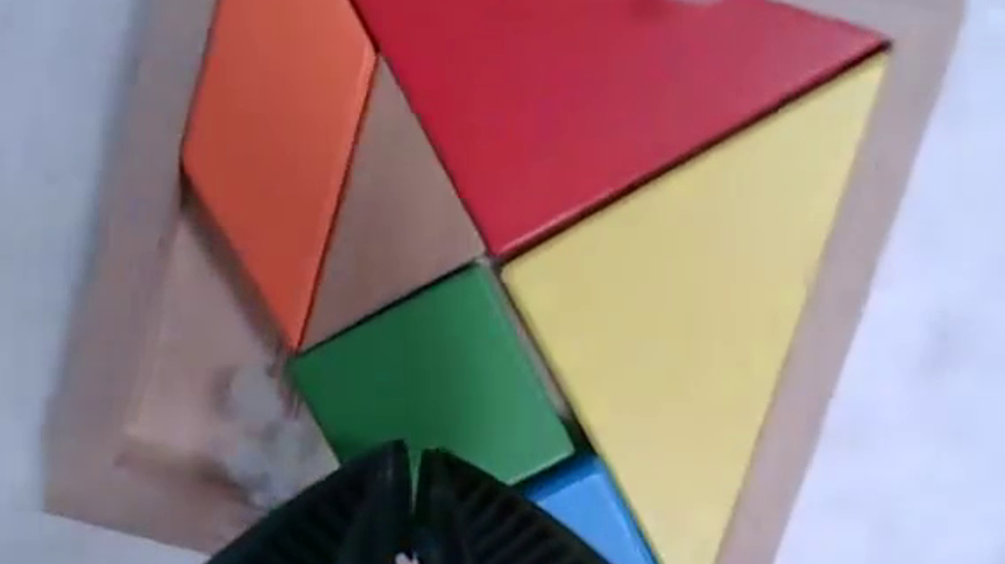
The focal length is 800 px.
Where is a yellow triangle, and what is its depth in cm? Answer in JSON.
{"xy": [705, 296], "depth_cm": 12.4}
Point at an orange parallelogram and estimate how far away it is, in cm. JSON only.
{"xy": [275, 122], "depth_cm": 11.9}
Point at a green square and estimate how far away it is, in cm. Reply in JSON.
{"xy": [430, 379], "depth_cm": 12.5}
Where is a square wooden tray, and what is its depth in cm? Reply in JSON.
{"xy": [112, 386], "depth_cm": 12.6}
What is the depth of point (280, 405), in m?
0.131
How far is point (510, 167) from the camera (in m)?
0.121
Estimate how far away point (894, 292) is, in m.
0.132
